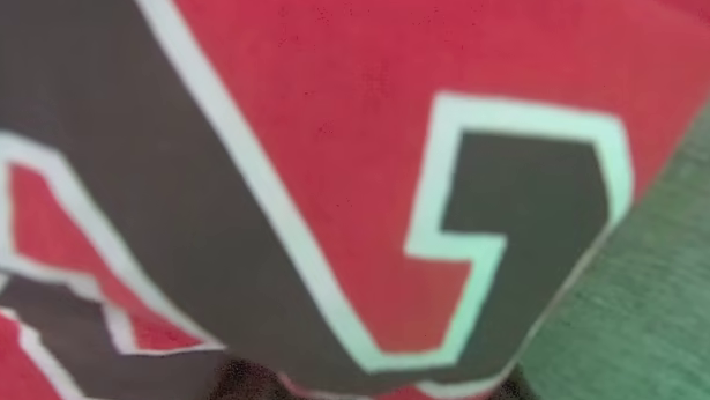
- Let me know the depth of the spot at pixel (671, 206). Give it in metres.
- I'd say 0.070 m.
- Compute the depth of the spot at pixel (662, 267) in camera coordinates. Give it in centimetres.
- About 7.1 cm from the camera.
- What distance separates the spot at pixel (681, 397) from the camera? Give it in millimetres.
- 73 mm or so.
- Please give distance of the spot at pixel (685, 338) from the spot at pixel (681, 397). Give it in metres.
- They're about 0.008 m apart.
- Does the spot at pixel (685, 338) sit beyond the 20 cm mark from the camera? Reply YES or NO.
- NO
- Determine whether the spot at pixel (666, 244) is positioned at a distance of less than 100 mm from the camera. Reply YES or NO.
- YES
